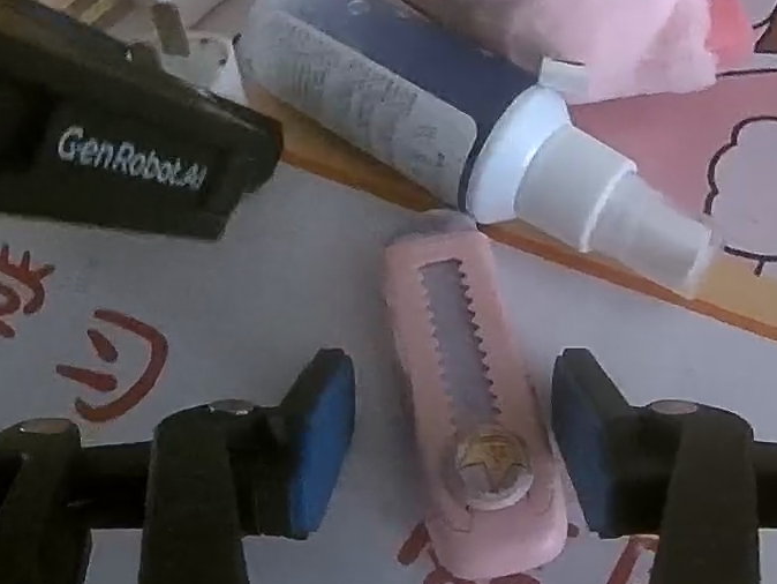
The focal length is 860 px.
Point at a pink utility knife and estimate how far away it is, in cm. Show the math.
Location: (476, 416)
Opposite edges: (410, 414), (533, 389)
Size in the image = √((533 − 410)² + (414 − 389)²) = 126 px
Real size ≈ 2.1 cm
Depth = focal length × real size / size in the image = 860 × 2.1 / 126 = 14.3 cm
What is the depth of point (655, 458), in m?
0.094
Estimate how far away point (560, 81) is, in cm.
18.2
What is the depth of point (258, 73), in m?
0.197
